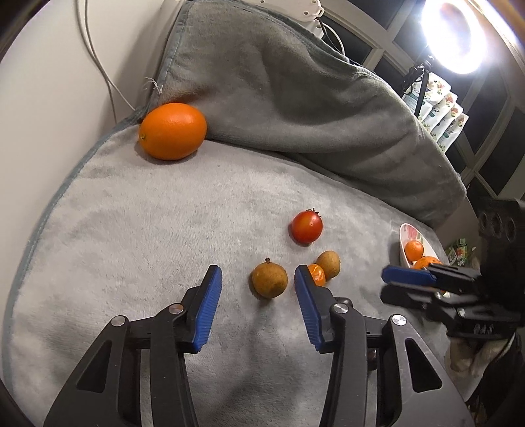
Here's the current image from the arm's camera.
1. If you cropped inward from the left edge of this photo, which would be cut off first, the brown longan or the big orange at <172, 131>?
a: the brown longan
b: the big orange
b
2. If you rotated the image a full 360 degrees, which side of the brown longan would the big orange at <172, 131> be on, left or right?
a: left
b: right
a
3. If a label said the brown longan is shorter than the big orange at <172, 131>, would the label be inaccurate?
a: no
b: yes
a
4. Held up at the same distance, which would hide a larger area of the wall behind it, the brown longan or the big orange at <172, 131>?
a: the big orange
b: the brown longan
a
